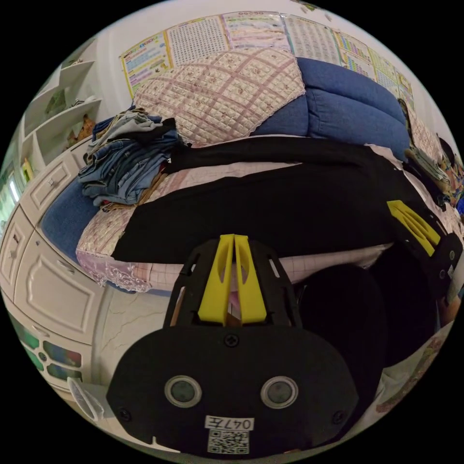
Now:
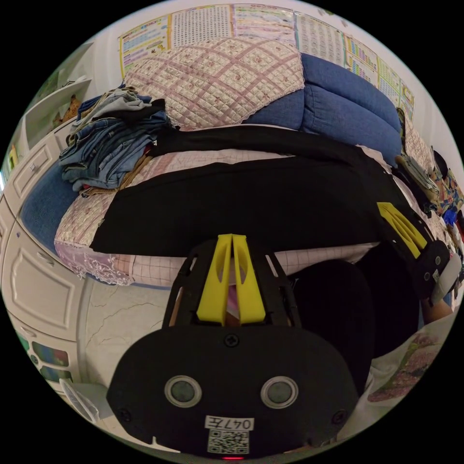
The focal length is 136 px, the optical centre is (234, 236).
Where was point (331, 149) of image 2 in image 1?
[338, 152]
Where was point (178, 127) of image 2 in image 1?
[189, 144]
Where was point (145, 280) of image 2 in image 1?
[161, 286]
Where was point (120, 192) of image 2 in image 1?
[139, 207]
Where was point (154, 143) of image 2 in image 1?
[169, 161]
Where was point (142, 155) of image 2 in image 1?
[158, 172]
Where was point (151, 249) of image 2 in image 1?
[167, 258]
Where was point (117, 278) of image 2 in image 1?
[136, 285]
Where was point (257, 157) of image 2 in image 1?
[265, 168]
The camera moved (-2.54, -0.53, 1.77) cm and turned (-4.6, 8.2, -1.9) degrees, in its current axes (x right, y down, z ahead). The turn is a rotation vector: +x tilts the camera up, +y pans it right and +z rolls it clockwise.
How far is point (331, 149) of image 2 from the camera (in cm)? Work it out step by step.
In image 1: (338, 152)
Lens distortion: too large to triangulate
Depth by eye ≈ 49.5 cm
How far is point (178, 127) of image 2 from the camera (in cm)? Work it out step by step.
In image 1: (189, 144)
Lens distortion: too large to triangulate
Depth by eye ≈ 65.6 cm
